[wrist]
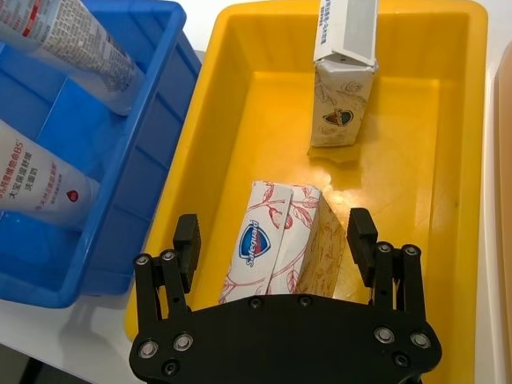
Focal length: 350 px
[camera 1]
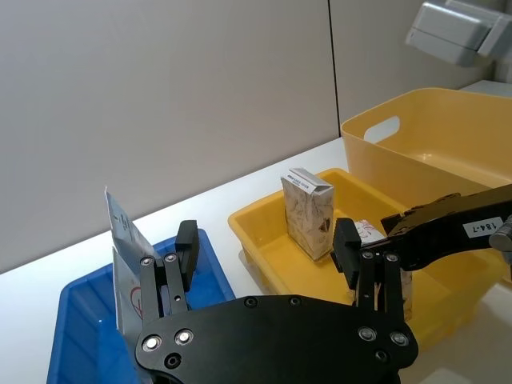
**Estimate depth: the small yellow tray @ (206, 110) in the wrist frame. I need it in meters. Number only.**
0.248

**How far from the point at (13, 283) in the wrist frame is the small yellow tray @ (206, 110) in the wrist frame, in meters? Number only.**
0.176

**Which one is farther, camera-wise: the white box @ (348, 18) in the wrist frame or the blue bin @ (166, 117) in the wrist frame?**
blue bin

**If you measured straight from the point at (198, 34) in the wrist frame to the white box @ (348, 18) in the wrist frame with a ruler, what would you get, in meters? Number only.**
0.225

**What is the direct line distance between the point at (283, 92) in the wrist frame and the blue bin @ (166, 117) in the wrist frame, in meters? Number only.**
0.104

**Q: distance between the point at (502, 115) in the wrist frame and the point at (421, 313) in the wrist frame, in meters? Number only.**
0.180

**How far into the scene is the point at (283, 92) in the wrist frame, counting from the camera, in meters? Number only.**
0.304

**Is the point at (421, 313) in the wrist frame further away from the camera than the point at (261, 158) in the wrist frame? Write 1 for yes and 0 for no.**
0

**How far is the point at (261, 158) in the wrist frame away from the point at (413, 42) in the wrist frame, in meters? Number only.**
0.145

